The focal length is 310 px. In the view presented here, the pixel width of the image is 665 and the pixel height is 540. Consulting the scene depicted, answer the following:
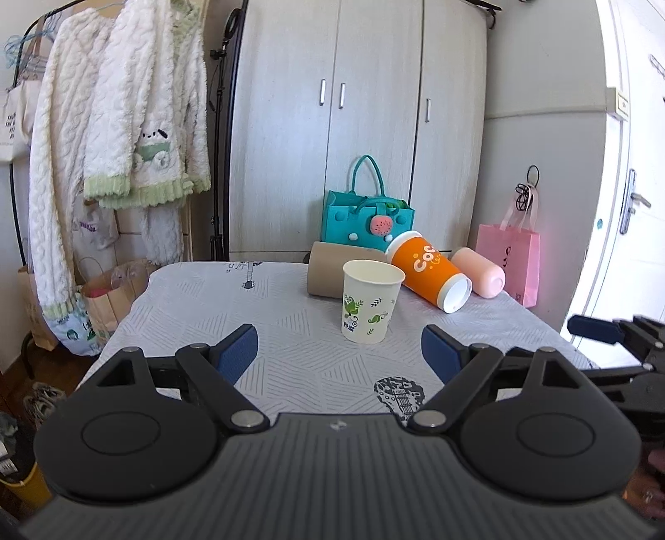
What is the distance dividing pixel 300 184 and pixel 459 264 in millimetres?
714

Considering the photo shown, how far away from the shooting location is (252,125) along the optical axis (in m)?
0.968

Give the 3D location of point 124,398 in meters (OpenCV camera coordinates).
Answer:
(-0.052, 0.035, 0.057)

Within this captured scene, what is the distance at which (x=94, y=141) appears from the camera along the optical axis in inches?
19.40

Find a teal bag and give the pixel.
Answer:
(368, 218)

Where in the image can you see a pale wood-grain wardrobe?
(358, 137)

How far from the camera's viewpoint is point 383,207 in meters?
0.977

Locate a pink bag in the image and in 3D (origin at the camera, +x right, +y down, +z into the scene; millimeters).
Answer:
[509, 258], at (619, 9, 982)

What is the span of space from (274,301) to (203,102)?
2.609 ft

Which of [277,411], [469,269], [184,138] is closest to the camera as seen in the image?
[277,411]

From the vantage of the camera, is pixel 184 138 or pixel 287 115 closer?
pixel 184 138

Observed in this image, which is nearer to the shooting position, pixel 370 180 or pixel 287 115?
pixel 287 115

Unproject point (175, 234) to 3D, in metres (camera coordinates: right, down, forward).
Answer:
(-0.580, -0.077, 1.012)

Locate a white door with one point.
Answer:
[632, 200]

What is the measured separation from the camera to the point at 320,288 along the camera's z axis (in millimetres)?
414

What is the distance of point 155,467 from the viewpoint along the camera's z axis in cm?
3.9

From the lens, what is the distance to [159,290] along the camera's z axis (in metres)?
0.383

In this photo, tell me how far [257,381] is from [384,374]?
12.2 centimetres

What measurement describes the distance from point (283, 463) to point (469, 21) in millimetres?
1558

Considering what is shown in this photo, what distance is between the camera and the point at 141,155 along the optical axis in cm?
62.0

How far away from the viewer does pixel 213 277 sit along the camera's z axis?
45.2 cm
